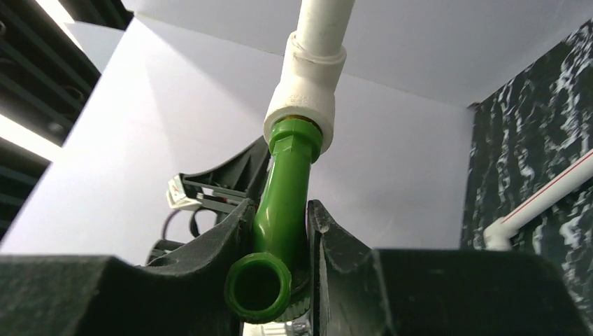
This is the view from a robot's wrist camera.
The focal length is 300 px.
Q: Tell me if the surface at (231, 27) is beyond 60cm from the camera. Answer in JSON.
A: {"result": true}
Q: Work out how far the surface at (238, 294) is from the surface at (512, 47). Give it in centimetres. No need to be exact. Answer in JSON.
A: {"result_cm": 71}
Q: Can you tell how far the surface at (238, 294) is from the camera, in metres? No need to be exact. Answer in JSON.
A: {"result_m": 0.09}
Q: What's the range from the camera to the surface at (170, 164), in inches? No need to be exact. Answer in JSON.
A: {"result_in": 28}
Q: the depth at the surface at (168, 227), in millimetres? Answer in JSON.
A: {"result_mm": 676}
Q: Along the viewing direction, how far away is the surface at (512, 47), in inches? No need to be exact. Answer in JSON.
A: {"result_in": 23}
